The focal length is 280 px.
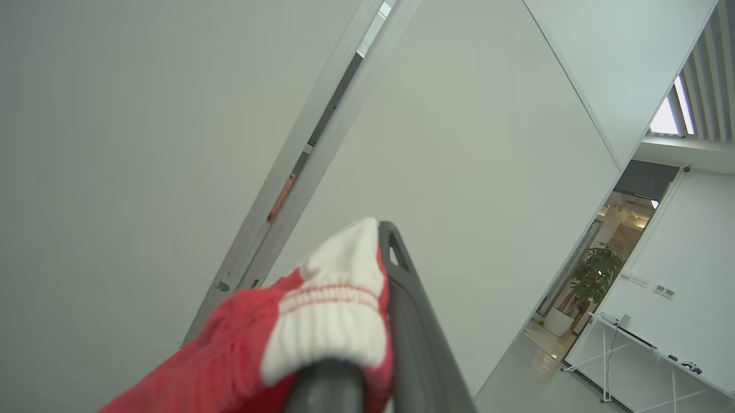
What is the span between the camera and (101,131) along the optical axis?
1.162ft

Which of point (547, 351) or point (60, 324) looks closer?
point (60, 324)

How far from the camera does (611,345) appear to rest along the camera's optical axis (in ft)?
8.336

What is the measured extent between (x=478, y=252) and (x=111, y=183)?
785 millimetres

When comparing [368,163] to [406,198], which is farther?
[406,198]

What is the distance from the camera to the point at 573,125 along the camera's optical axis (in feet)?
2.574

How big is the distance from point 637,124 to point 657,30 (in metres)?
0.302

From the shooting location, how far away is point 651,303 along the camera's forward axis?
7.873 ft

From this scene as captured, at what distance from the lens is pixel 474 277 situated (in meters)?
0.796

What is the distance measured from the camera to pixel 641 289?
250.0 centimetres

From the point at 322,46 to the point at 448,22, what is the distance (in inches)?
9.98

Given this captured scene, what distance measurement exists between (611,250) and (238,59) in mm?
4643

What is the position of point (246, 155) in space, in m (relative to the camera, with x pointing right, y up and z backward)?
(-0.191, 0.079, -0.446)

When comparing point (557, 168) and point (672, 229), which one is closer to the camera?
point (557, 168)

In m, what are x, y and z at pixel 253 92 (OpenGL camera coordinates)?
(-0.171, 0.170, -0.420)

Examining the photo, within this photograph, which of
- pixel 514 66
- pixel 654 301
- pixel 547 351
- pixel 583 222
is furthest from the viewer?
pixel 547 351

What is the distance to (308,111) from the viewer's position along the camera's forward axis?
1.530ft

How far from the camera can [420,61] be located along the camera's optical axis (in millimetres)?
518

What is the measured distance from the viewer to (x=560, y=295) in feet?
12.980

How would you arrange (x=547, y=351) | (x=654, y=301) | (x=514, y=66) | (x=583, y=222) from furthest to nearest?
(x=547, y=351) → (x=654, y=301) → (x=583, y=222) → (x=514, y=66)

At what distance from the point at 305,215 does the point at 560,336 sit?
462.7 centimetres

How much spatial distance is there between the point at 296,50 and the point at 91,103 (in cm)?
27.8

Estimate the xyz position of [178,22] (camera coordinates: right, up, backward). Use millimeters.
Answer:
(-243, 237, -352)
